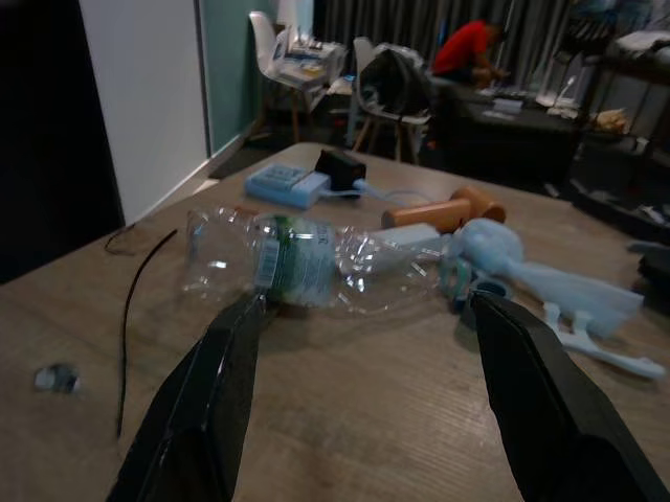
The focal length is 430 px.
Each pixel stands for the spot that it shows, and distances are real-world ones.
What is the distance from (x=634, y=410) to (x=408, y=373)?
134 mm

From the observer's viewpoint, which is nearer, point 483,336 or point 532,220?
point 483,336

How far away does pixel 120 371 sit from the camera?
24.7 centimetres

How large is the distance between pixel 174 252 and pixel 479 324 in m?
0.307

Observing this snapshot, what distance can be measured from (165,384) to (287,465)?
0.496 feet

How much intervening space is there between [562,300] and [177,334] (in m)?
0.279

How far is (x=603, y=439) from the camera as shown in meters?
0.064

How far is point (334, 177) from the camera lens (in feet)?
1.593

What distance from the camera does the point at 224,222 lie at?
0.270 m

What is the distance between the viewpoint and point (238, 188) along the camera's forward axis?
48.6cm

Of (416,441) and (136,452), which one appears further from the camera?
(416,441)

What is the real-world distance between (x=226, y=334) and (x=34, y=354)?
23.6cm

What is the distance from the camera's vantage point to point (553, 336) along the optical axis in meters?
0.084

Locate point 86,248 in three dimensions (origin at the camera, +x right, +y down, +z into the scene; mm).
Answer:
(-209, 1, 355)

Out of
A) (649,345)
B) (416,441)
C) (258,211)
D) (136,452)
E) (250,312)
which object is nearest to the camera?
(136,452)

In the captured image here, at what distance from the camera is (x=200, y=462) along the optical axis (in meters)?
0.068

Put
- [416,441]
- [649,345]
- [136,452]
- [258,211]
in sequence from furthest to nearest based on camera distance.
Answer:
[258,211] → [649,345] → [416,441] → [136,452]

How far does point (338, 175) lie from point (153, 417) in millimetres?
428

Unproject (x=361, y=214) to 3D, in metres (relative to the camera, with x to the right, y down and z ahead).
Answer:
(0.027, -0.034, 0.446)

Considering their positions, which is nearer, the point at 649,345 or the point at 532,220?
the point at 649,345

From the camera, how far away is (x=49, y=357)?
0.252m

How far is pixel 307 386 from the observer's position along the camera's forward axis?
24.9cm

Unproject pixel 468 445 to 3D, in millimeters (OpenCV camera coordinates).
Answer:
(69, 103, 222)
